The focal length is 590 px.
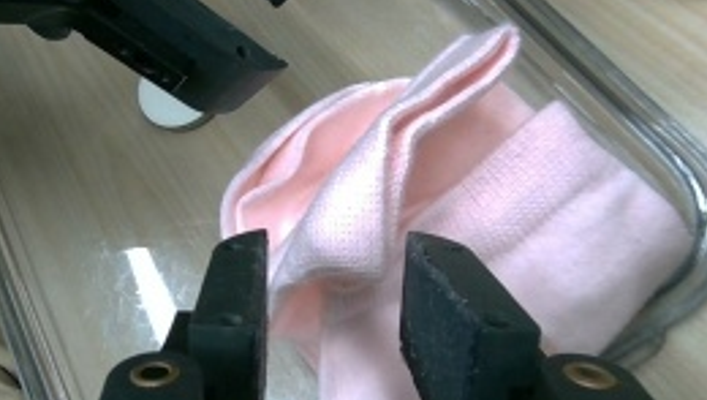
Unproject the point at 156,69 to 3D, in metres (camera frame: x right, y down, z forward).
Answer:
(-0.044, -0.029, 0.129)

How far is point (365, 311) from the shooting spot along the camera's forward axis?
12.0cm

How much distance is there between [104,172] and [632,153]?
0.170 meters

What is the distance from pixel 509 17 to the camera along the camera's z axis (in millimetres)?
188

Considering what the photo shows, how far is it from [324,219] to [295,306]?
1.10 inches

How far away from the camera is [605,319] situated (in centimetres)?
11.3

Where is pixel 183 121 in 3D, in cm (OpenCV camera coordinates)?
(-5.9, -2.7, 20.1)

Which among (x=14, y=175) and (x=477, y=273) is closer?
(x=477, y=273)

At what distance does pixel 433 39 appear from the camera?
19.2 cm

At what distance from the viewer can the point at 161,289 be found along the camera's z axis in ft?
0.618

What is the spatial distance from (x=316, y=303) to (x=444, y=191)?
3.5 cm

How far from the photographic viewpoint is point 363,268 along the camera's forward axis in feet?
0.324

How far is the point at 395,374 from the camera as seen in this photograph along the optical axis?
11.7cm

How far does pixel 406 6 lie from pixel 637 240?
0.107 m

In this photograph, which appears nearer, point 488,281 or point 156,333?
point 488,281

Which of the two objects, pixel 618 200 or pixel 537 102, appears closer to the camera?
pixel 618 200

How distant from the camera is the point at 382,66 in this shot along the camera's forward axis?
194mm
